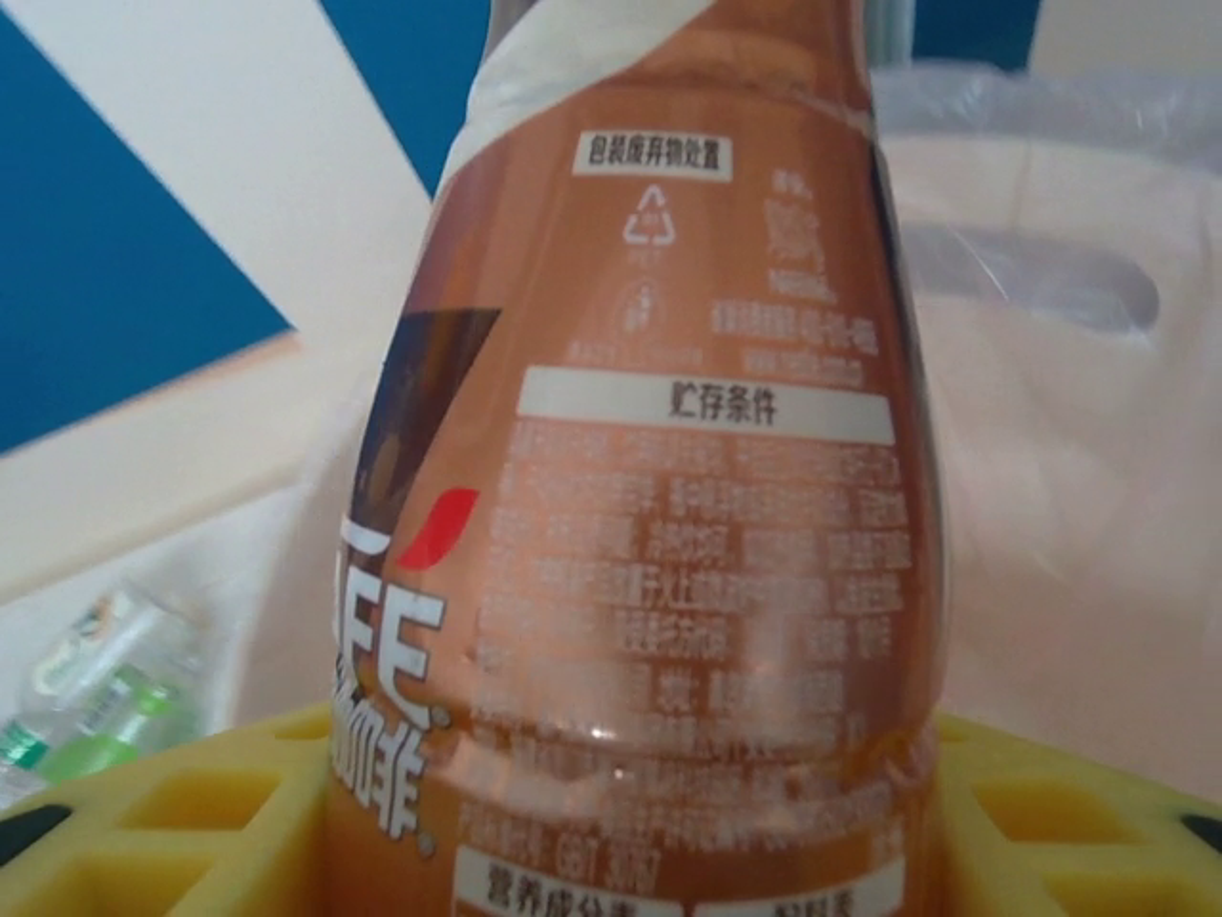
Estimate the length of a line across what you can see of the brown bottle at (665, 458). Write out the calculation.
True span ≈ 5.2 cm
Endpoints: (359, 458), (934, 458)
Span in the image = 934 - 359 = 575 px
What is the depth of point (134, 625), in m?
0.502
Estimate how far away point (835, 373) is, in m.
0.062
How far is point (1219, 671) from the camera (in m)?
0.223
